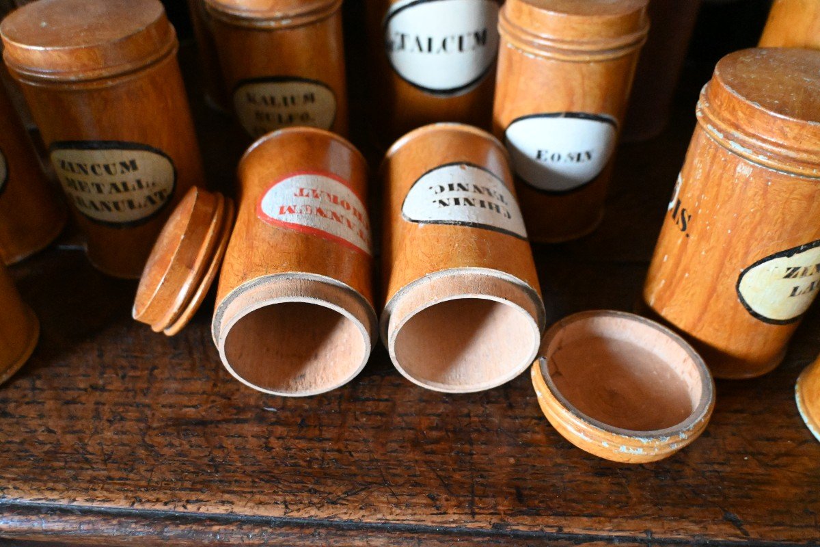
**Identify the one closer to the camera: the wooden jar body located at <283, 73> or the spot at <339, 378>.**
the spot at <339, 378>

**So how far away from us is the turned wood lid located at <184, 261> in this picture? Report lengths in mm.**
473 millimeters

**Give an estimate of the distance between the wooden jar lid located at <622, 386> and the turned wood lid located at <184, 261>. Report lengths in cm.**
21.6 centimeters

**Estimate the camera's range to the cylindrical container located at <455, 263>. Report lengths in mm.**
439 millimeters

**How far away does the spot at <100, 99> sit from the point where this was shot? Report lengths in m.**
0.486 meters

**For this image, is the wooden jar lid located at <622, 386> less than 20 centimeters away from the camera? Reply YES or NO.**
NO

